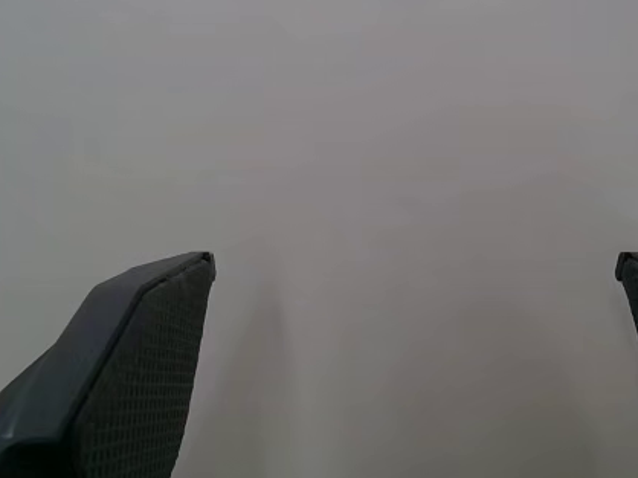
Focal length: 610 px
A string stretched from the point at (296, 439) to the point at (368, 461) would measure 0.014 m.
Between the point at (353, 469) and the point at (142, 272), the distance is 0.050 m.
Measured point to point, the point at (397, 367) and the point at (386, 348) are 0.005 m apart.
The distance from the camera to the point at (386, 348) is 0.118 m.
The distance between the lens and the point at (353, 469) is 0.104 m.
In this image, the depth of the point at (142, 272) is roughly 0.084 m.
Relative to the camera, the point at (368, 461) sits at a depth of 0.104 m.
